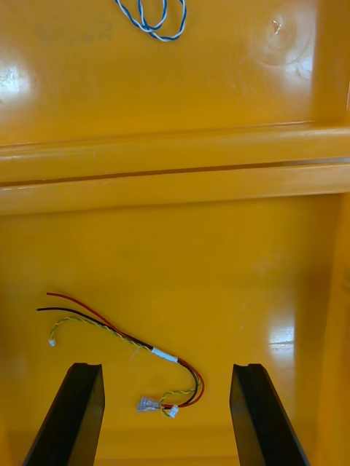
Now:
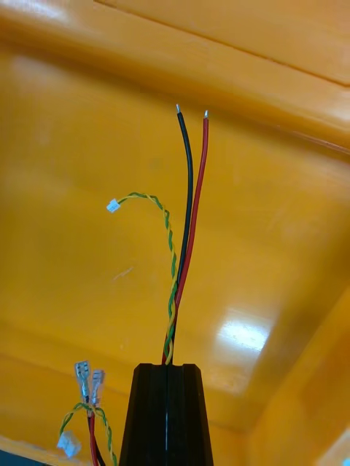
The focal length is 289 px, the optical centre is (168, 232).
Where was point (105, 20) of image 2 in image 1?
[39, 188]
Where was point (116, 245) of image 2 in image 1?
[121, 327]
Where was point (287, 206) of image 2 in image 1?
[246, 242]
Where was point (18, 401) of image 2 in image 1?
out of view
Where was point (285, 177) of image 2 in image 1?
[233, 220]
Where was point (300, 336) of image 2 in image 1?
[313, 343]
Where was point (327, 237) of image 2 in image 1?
[291, 253]
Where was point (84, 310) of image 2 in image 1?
[116, 392]
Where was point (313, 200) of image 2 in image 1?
[265, 229]
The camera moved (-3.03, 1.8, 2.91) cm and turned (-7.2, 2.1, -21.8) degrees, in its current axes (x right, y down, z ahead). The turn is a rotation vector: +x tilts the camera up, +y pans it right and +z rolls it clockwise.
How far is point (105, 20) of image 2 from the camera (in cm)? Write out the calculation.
Match in image 1: (39, 188)
Lens distortion: too large to triangulate
Depth by eye ≈ 10.9 cm
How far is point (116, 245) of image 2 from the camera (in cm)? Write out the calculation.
Match in image 1: (121, 327)
Lens distortion: small
With the camera's turn undone = (121, 327) rotated by (7.2, -2.1, 21.8) degrees = (87, 264)
Shift in x = 87 − 116 = -29 px
Pixels from centre = 87 − 168 = -81 px
Depth = (focal length × move right − pixels from centre × move ahead) ÷ shift = (289 × (-3.03) − (-81) × 2.91) ÷ (-29) = (-875.67 − (-235.71)) ÷ (-29) = -639.96 ÷ (-29) = 22.1 cm
